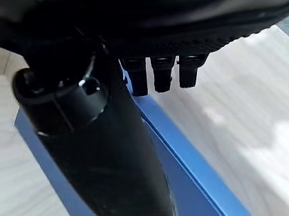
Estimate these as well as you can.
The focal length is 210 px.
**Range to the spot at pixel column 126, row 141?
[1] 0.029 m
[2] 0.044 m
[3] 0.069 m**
3

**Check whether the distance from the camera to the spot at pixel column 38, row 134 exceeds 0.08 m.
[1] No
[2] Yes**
1

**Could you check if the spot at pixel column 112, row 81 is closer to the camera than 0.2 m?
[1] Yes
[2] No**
1

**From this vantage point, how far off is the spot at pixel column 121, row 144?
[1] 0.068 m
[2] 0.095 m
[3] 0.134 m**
1

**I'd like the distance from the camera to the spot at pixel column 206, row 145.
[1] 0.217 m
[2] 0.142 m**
1

